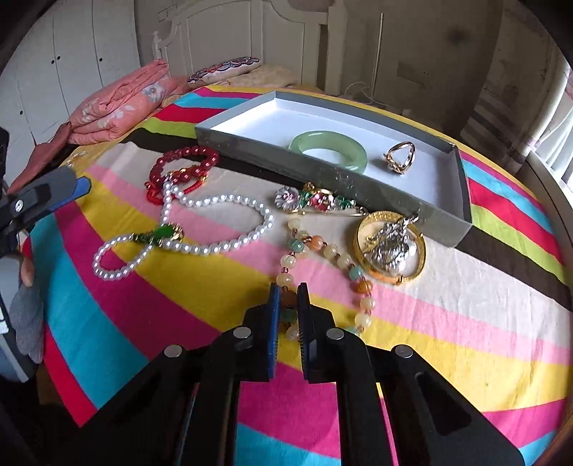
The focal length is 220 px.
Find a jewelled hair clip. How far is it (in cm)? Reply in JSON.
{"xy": [289, 199], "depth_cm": 16.7}
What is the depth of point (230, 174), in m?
0.206
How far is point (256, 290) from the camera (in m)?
0.133
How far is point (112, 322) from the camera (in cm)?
11.0
